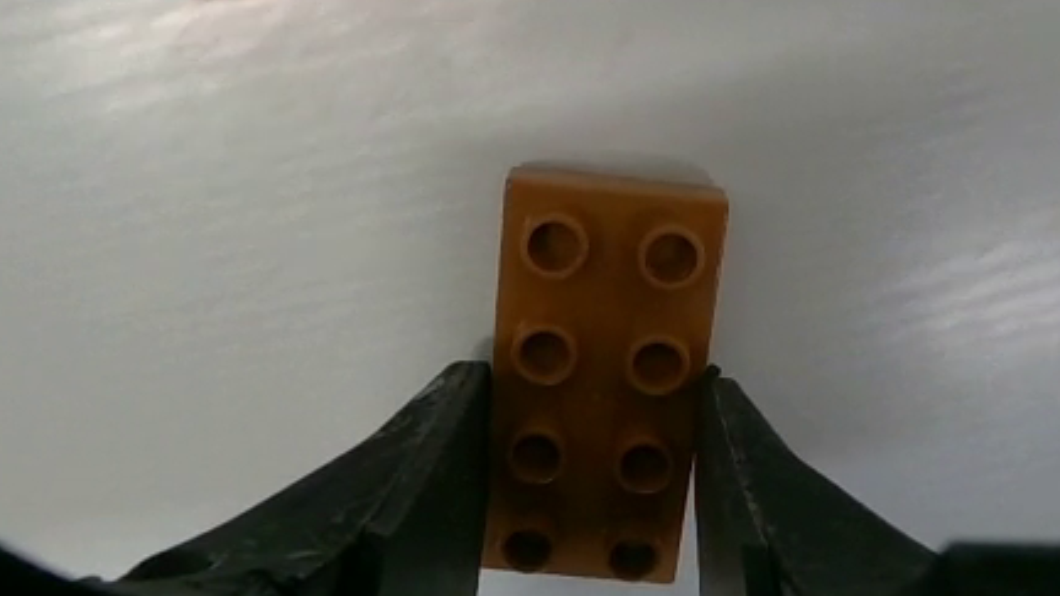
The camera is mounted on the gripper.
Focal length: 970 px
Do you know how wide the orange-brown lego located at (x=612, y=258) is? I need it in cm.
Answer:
about 2.9 cm
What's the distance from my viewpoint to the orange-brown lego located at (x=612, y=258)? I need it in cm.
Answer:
about 13.5 cm
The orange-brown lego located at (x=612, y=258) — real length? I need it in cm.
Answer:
about 6.1 cm
